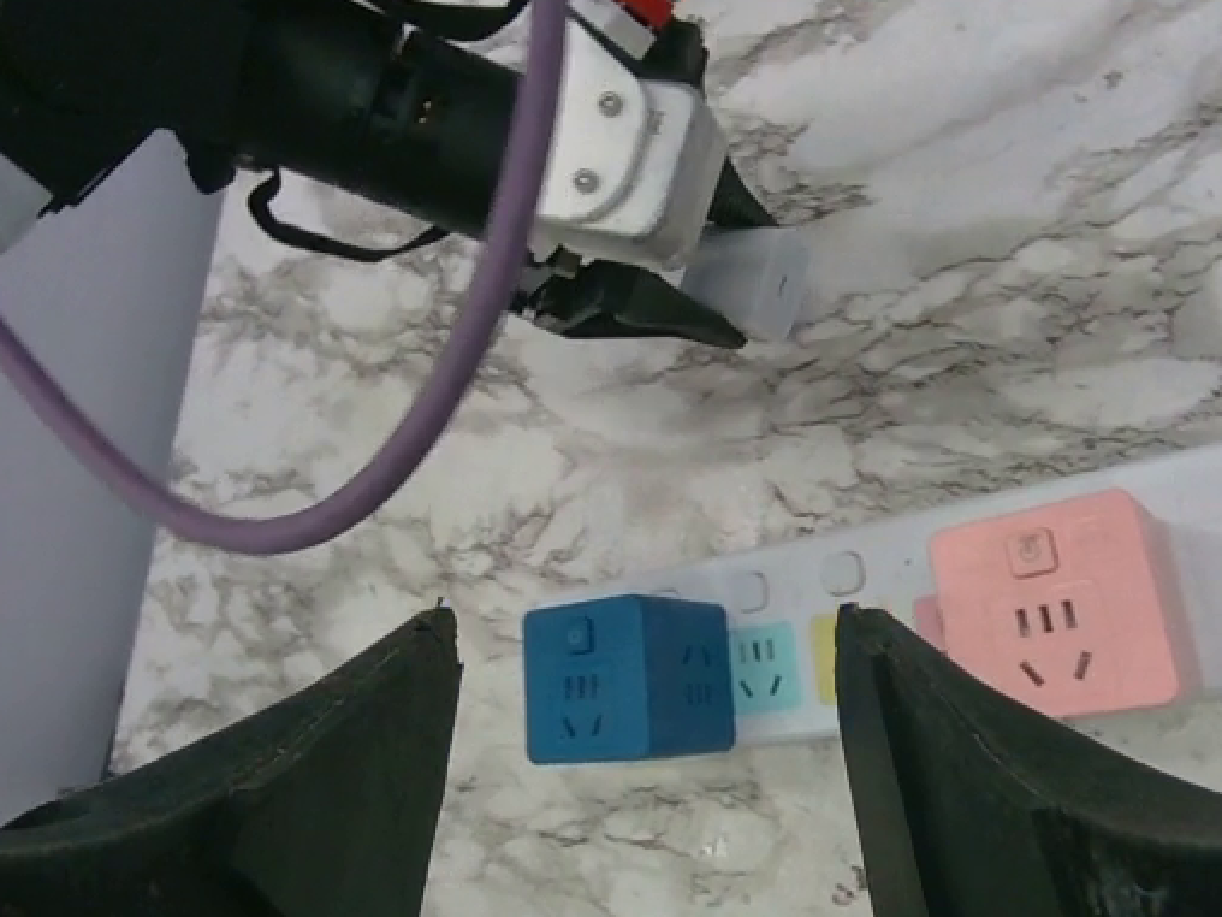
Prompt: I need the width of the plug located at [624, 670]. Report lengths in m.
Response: ~0.079 metres

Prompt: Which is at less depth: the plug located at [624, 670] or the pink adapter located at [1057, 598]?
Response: the pink adapter

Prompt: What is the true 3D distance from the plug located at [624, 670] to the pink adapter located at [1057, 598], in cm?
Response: ~15.1 centimetres

